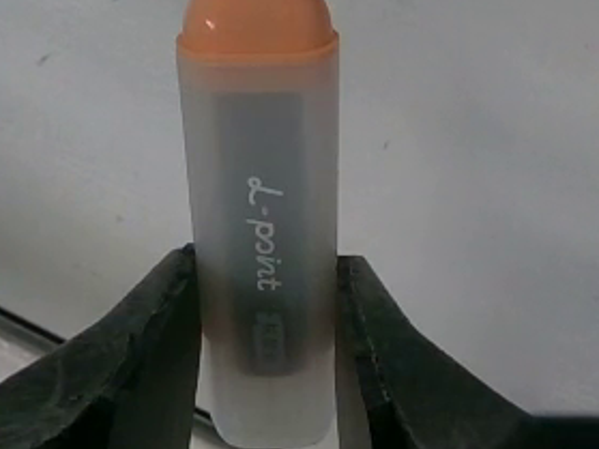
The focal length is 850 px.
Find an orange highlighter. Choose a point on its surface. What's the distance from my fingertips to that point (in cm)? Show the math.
Where the fingertips would meet: pixel (266, 272), depth ≈ 14.9 cm
Orange highlighter: pixel (260, 41), depth ≈ 11.5 cm
Ahead = object depth - fingertip depth = 11.5 - 14.9 = -3.4 cm
Right of the fingertips ≈ 0.1 cm
Down from the fingertips ≈ -3.6 cm
Straight-line distance = √(ahead² + right² + down²) = √((-3.4)² + 0.1² + (-3.6)²) = 5.0 cm
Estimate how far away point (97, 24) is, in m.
0.343
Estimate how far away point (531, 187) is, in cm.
32.2
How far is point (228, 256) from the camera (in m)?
0.131
